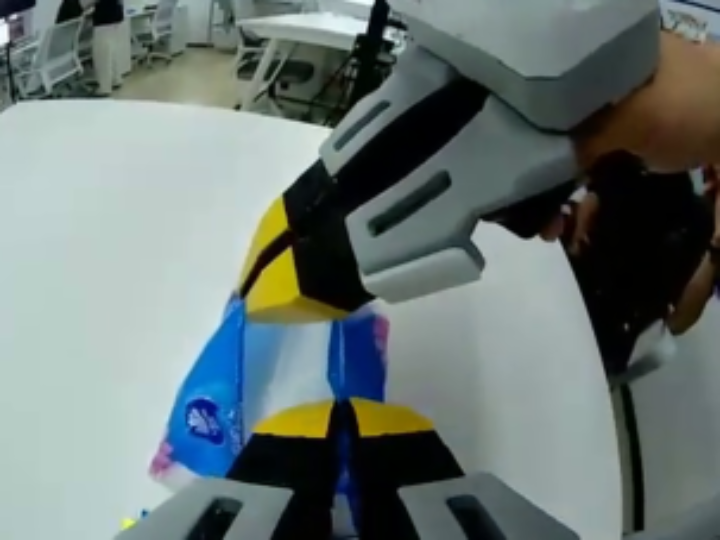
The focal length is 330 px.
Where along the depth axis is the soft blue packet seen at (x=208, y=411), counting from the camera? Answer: It's roughly 108 mm from the lens.
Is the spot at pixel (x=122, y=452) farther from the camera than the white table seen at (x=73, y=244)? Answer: No
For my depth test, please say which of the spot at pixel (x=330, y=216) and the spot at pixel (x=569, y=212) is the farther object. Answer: Probably the spot at pixel (x=569, y=212).
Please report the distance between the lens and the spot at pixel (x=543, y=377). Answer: Maybe 223 mm.
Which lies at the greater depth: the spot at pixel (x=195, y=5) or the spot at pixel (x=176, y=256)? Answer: The spot at pixel (x=195, y=5).
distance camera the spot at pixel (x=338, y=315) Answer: Close to 110 mm.
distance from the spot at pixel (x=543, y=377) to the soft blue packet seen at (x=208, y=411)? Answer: approx 238 mm
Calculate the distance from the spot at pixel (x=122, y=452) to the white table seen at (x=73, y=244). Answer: ~188 mm
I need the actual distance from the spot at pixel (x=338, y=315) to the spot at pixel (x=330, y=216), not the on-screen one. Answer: It's about 33 mm.
